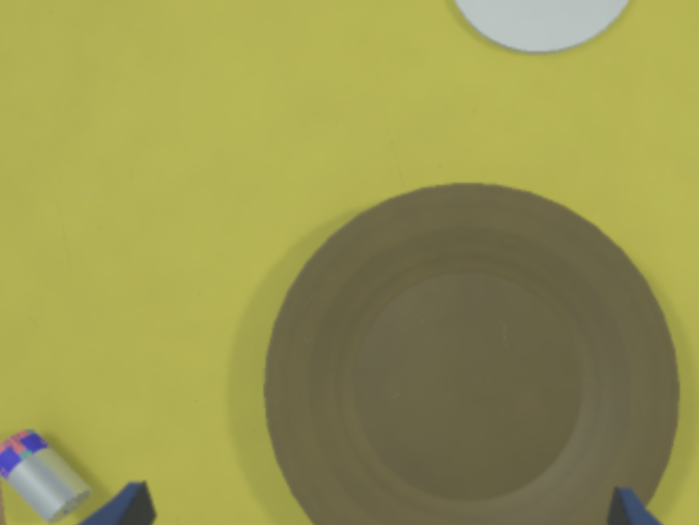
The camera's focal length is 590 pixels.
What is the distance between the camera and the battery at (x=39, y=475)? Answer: About 0.349 meters.
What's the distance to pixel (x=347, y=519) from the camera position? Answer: About 0.311 meters.
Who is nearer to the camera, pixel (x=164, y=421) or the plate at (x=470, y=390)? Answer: The plate at (x=470, y=390).
